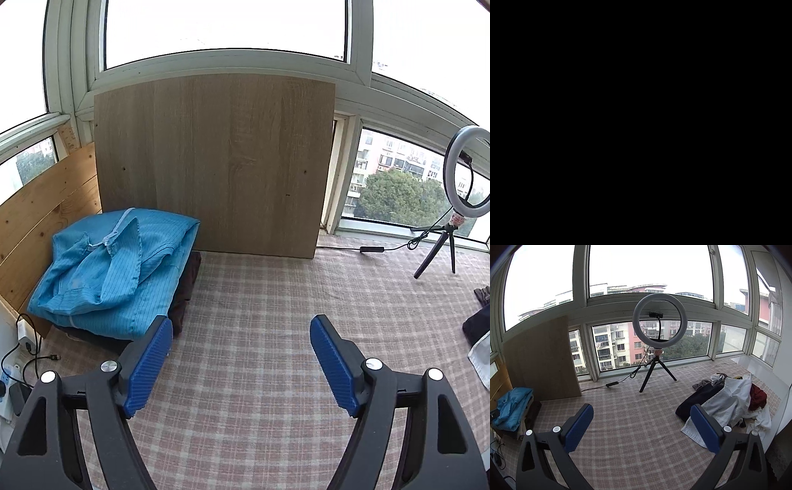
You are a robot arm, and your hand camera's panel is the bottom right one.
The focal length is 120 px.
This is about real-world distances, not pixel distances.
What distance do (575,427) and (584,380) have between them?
2.078ft

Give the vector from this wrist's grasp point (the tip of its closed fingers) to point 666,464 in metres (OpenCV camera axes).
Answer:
(0.073, 0.243, 0.123)

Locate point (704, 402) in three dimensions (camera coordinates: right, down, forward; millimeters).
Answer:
(223, 113, 361)

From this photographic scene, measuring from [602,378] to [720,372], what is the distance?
785mm

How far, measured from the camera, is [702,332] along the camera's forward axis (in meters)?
0.743

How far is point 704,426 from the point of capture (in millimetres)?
76

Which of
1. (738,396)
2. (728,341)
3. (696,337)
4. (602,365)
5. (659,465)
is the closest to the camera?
(659,465)

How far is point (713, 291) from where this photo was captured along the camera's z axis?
0.585 m

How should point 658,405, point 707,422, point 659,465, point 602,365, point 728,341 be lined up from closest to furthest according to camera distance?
point 707,422, point 659,465, point 658,405, point 602,365, point 728,341

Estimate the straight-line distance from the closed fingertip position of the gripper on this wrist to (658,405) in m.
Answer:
0.366

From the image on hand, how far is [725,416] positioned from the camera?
0.287 metres

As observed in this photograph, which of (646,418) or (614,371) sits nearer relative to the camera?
(646,418)

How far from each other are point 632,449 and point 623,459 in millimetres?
48

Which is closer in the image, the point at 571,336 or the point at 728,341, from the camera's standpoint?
the point at 571,336

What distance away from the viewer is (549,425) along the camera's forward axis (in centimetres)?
34.1

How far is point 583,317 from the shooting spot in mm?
445

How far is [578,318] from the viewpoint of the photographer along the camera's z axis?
43.8 cm

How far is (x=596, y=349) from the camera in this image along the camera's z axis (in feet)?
1.991

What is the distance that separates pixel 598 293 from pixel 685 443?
29.65 inches

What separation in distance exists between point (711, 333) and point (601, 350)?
805 millimetres

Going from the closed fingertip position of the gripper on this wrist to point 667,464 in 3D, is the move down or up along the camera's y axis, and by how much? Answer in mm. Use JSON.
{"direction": "down", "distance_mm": 244}

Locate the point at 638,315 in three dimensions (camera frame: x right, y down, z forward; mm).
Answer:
(-15, -223, 437)

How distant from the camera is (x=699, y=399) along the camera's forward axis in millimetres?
379

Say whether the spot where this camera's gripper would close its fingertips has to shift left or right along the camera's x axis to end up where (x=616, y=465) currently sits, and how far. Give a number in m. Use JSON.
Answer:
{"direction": "left", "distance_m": 0.077}

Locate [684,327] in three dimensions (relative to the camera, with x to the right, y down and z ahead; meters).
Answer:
(0.192, -0.199, 0.477)

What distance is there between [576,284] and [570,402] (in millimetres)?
575

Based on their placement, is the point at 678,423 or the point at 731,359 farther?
the point at 731,359
